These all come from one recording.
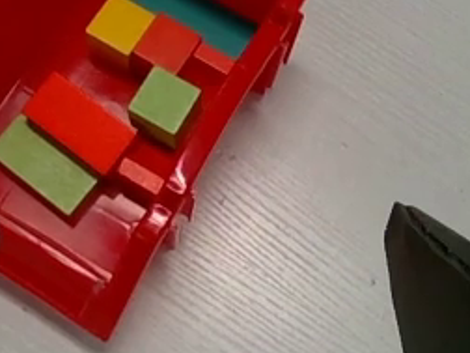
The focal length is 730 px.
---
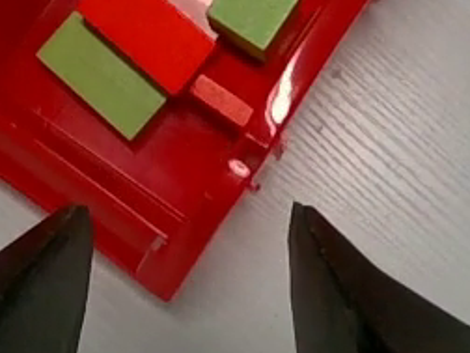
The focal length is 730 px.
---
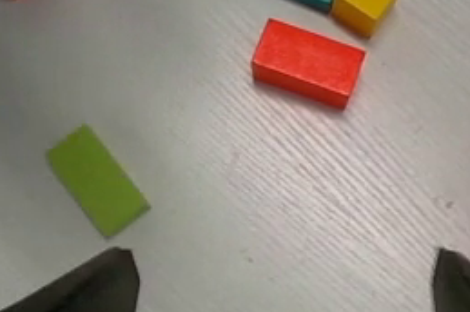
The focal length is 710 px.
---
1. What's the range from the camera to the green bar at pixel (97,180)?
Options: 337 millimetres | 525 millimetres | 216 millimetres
337 millimetres
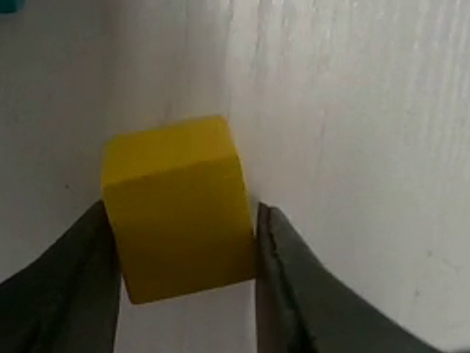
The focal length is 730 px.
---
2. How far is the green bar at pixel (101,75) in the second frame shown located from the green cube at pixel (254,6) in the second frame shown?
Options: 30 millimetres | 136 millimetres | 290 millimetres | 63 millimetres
63 millimetres
